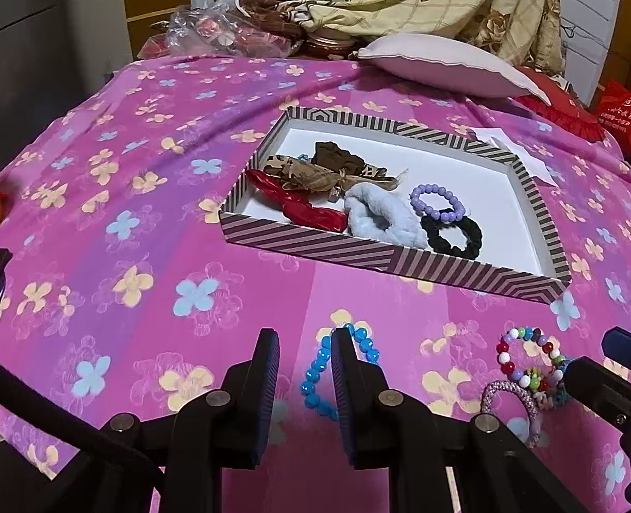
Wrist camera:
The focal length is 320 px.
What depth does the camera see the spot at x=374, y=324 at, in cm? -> 23.9 cm
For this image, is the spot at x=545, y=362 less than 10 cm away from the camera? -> No
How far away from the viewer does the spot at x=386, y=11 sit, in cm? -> 76.4 cm
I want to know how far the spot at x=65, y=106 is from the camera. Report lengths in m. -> 0.956 m
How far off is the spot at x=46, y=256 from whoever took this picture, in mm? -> 255 mm
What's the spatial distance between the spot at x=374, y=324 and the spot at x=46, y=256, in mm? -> 345 mm
